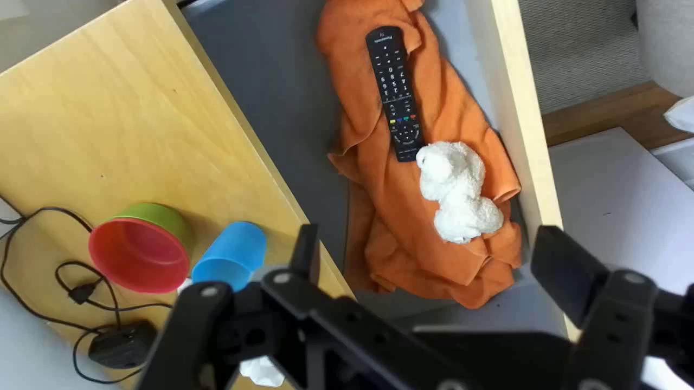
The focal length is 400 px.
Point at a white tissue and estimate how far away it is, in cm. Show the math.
Pixel: (468, 217)
Endpoints: (438, 142), (474, 237)
Size in pixels = sqrt((474 - 438)**2 + (237 - 142)**2) = 102 px
Physical size ~ 16.0 cm
Depth = focal length * physical size / size in pixels = 400 * 16.0 / 102 = 62.7 cm
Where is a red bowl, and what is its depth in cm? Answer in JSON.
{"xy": [138, 253], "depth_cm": 53.3}
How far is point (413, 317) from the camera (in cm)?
90.4
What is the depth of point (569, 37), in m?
1.082
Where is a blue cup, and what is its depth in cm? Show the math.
Pixel: (227, 264)
Endpoints: (212, 243), (250, 275)
Size in pixels = sqrt((250 - 212)**2 + (275 - 243)**2) = 50 px
Physical size ~ 5.7 cm
Depth = focal length * physical size / size in pixels = 400 * 5.7 / 50 = 45.6 cm
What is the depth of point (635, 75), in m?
1.130
